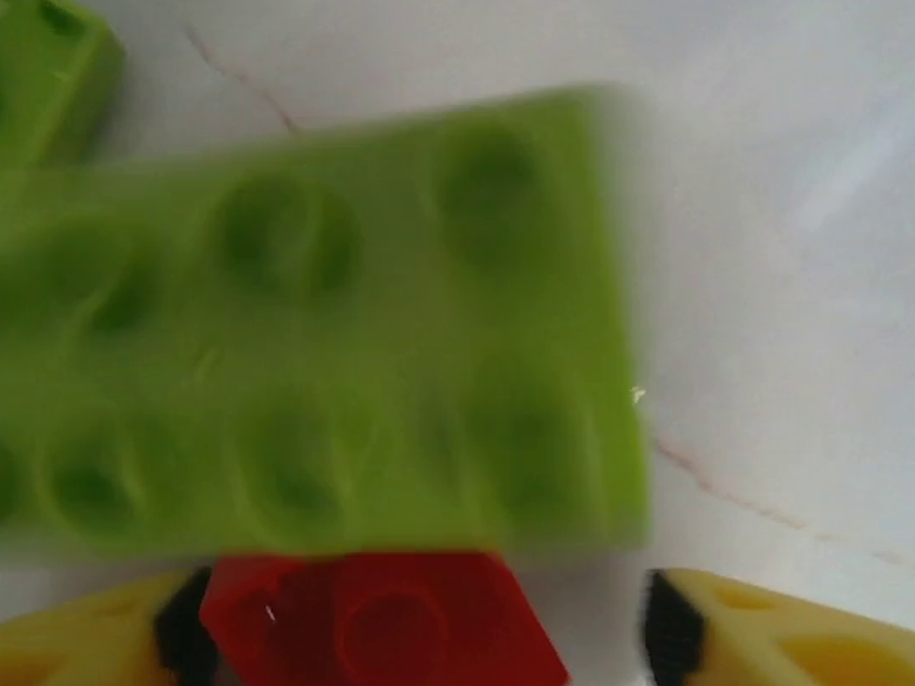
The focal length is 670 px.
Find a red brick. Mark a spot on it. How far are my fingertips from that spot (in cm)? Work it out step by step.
Where the fingertips would meet: at (427, 602), depth ~ 9.4 cm
Red brick: at (383, 636), depth ~ 7.7 cm
Forward = object depth - fingertip depth = 7.7 - 9.4 = -1.7 cm
Right of the fingertips ~ -0.5 cm
Down from the fingertips ~ -0.2 cm
Total distance = sqrt(forward**2 + right**2 + down**2) = sqrt((-1.7)**2 + (-0.5)**2 + (-0.2)**2) = 1.8 cm
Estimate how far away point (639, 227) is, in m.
0.098
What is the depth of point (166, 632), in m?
0.082
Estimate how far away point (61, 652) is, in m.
0.069
